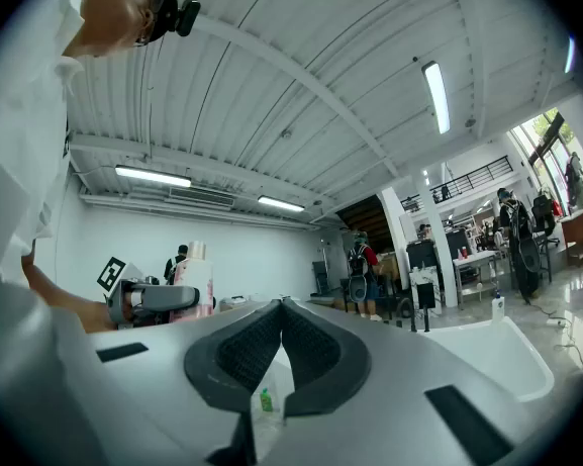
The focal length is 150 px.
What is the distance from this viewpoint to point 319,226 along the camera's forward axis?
5188mm

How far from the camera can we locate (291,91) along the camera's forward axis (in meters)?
1.266

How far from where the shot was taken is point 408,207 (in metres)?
7.213

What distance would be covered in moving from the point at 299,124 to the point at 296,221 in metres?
3.335

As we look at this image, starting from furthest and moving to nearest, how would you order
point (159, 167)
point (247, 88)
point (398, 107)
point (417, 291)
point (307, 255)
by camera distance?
point (307, 255), point (417, 291), point (159, 167), point (398, 107), point (247, 88)

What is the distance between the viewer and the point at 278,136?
6.155 feet

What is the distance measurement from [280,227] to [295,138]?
2.963 metres

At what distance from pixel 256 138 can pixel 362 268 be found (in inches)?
105.75

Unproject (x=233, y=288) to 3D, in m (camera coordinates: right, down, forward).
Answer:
(-1.326, 1.310, 3.320)

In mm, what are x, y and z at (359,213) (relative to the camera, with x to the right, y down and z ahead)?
(2037, -561, 4383)

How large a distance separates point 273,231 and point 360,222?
107.10 inches

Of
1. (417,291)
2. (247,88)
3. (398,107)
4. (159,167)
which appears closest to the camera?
(247,88)

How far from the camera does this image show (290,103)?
1409 mm

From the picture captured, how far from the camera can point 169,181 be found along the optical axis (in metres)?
1.842

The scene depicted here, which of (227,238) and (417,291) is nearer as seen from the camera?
(417,291)

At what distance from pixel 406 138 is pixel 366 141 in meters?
0.947

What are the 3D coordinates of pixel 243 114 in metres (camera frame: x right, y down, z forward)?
(-0.559, -1.394, 1.455)

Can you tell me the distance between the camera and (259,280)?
378.6cm

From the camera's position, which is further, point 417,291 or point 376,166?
point 376,166

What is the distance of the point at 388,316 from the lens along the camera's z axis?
2.535m

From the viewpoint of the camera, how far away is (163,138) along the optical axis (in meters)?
1.451

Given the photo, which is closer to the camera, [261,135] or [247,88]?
[247,88]

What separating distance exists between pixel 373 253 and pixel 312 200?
1756 mm
